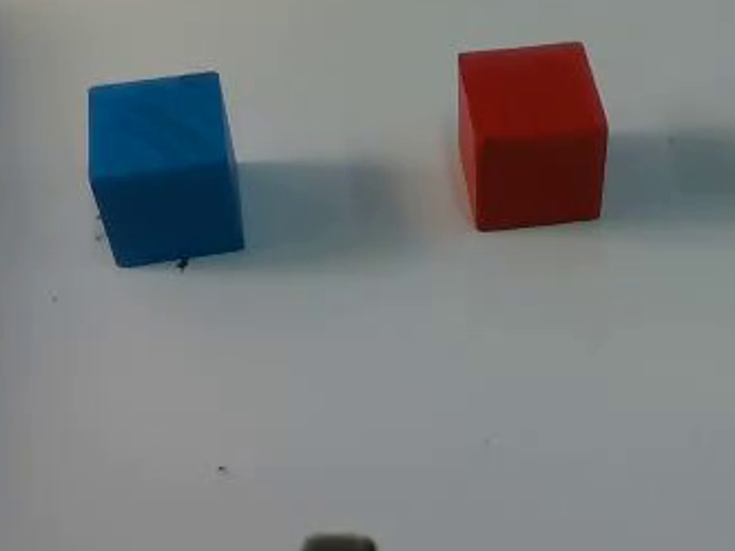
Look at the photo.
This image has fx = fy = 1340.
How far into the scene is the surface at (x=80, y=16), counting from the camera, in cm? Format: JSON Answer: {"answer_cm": 62.3}
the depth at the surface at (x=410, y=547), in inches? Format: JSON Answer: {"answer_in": 16.9}
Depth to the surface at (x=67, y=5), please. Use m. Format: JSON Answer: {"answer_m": 0.629}
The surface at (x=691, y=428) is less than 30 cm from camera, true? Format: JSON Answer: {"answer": false}
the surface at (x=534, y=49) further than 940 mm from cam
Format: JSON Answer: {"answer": false}
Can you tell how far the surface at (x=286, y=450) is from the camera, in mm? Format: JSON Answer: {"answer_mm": 458}
